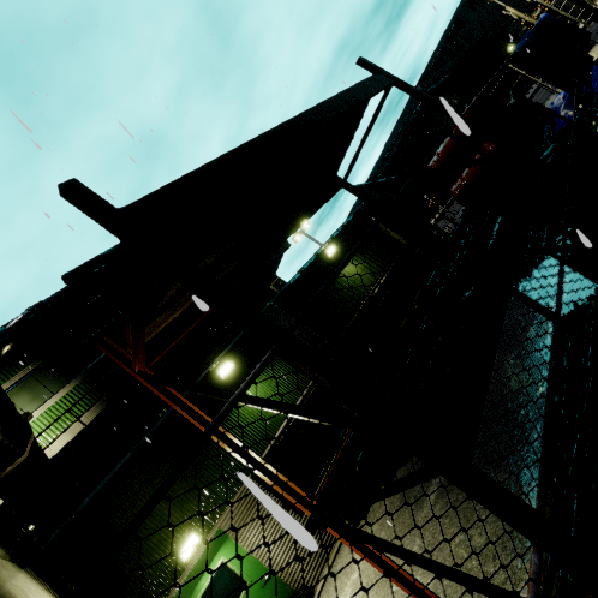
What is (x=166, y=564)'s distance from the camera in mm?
8226

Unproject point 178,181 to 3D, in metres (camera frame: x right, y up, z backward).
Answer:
(-0.84, 0.83, -2.63)

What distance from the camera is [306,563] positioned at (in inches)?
353

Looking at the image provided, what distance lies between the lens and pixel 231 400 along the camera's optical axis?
1.86 metres

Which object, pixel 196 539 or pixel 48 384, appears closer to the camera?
pixel 196 539

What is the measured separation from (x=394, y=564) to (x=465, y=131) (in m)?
3.42

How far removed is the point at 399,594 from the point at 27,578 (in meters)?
5.74

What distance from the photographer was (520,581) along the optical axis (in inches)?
158

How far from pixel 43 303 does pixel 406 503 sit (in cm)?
1930

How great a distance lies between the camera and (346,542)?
3.33 metres

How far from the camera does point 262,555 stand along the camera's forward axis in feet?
28.9

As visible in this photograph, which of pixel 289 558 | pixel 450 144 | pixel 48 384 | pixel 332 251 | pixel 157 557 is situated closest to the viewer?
pixel 450 144

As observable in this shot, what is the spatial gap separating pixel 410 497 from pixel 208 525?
4492 millimetres

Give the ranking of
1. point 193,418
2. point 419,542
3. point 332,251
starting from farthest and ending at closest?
point 332,251 > point 419,542 > point 193,418

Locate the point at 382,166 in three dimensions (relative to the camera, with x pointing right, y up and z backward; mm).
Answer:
(11343, 18238, -50990)

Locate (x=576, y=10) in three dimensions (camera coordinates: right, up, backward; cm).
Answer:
(1394, 1454, -1829)

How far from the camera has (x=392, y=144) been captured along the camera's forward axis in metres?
48.1

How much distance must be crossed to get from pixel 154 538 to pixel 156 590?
0.87 metres

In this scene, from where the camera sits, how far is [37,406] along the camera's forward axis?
53.9 ft

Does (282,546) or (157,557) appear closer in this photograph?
(157,557)

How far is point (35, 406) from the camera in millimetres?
16393

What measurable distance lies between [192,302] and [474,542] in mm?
4596

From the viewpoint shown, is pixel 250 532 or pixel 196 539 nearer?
pixel 196 539
